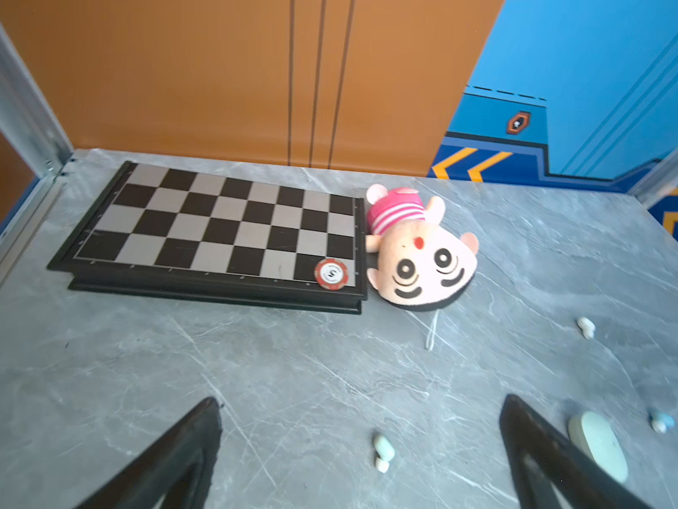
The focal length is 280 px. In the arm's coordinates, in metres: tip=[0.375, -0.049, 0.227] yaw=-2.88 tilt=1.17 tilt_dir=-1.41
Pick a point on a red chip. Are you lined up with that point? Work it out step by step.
Red chip: pixel (331, 274)
Where the gripper would land if lowered straight down: (304, 472)
Error right in the picture ≈ 0.008 m
Error up in the picture ≈ 0.172 m
Picture right, in the arm's axes = (cos(yaw), sin(yaw)) = (cos(-2.88), sin(-2.88)) = (-0.966, -0.259)
Picture up, in the arm's axes = (-sin(yaw), cos(yaw)) = (0.259, -0.966)
Move = error right × picture right + error up × picture up = 0.008 × (-0.966, -0.259) + 0.172 × (0.259, -0.966) = (0.037, -0.168) m
Target = tip + move = (0.375, -0.049) + (0.037, -0.168) = (0.412, -0.217) m
Length of the move = √(0.037² + (-0.168)²) = 0.172 m
Lined up (within 0.02 m)? 0.172 ≥ 0.02, so no
